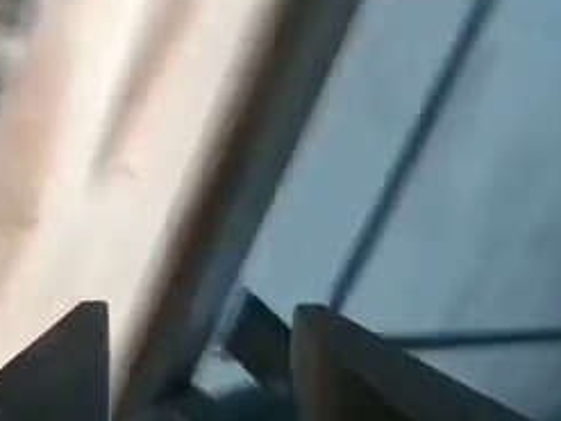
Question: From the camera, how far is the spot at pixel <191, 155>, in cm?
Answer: 25.9 cm

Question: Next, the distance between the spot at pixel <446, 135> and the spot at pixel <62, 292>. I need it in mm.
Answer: 1763 mm

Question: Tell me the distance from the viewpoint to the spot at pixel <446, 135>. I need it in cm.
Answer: 193.5 cm

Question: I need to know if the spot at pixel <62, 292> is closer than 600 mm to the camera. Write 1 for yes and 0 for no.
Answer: 1

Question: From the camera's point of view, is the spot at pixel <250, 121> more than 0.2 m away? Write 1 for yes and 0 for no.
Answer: 1

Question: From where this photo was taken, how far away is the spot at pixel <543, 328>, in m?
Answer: 2.942 m

